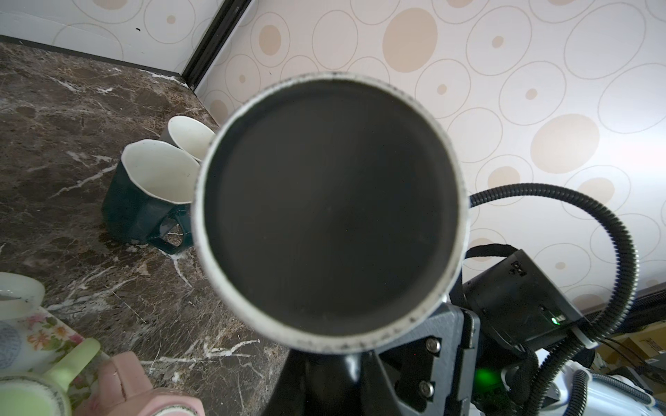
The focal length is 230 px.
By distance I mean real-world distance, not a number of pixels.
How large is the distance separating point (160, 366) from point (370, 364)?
0.30 meters

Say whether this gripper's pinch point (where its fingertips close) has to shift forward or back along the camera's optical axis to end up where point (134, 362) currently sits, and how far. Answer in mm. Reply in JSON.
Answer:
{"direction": "forward", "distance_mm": 99}

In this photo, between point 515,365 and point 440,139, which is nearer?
point 440,139

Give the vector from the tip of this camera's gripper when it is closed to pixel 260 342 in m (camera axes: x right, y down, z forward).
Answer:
(-0.107, 0.145, 0.263)

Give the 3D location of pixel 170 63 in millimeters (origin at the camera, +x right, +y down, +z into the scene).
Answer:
(-381, -319, 554)

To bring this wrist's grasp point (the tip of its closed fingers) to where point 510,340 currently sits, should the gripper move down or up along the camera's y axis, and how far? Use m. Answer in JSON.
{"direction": "down", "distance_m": 0.051}

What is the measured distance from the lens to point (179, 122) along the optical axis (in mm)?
328

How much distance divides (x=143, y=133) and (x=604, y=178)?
0.85 meters

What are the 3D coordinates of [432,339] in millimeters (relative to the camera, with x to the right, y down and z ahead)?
(57, 69, 129)

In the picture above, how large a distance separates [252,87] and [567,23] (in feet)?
2.09

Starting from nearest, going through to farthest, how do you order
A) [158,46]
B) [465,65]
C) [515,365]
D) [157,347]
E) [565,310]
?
[565,310] < [515,365] < [157,347] < [465,65] < [158,46]

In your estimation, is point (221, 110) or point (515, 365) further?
point (221, 110)

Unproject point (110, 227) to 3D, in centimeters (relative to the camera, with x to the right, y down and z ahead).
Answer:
(-25.2, 2.1, 26.7)

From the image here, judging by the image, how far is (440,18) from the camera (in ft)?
1.47

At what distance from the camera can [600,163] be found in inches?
17.43

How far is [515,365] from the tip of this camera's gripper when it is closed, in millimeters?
202

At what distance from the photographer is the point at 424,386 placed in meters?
0.13

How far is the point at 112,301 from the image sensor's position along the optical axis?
0.25 meters

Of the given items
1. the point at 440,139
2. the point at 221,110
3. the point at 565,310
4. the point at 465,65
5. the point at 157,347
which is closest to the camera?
the point at 440,139

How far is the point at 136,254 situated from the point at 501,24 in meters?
0.68

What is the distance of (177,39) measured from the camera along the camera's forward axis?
1.698ft

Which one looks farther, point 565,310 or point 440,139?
point 565,310

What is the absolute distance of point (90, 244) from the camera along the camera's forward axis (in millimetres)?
266

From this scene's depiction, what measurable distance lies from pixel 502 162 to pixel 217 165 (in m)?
0.58

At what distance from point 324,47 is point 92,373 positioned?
602 millimetres

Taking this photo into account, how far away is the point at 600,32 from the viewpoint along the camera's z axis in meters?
0.39

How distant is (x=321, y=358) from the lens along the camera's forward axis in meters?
0.07
